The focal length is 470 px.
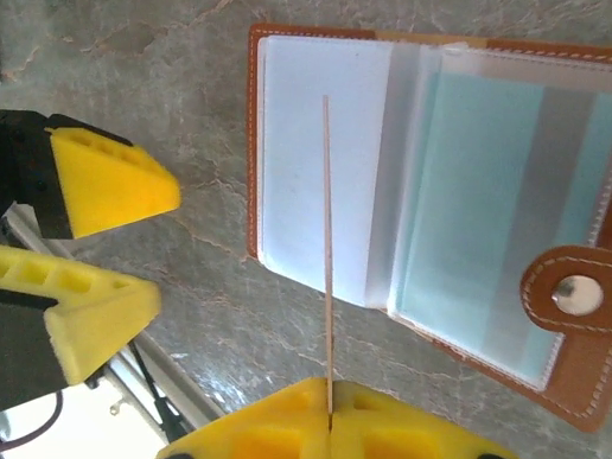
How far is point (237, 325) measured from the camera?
26.3 cm

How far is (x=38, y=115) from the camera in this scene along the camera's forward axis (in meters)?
0.228

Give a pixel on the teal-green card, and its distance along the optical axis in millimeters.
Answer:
[483, 203], 135 millimeters

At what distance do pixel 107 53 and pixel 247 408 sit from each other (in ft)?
0.872

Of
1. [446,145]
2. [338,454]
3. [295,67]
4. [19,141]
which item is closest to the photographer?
[338,454]

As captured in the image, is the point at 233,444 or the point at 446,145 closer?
the point at 233,444

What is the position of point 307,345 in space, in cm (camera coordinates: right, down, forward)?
(0.1, 5.7, 22.8)

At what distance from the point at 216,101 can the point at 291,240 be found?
0.270 feet

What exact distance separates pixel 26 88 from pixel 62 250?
0.135m

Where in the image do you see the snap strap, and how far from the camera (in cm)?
[610,297], 9.6 cm

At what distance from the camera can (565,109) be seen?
0.375 ft

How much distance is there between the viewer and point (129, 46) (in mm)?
262

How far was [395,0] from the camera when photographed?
0.152 m

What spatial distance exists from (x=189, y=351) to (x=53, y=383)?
6.05 inches

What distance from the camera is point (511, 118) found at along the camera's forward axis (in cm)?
12.4

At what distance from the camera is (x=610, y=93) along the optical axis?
10.6 cm

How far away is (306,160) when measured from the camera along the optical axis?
177 mm

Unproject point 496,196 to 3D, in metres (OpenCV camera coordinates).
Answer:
(0.056, -0.010, 0.132)

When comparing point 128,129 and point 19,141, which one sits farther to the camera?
point 128,129
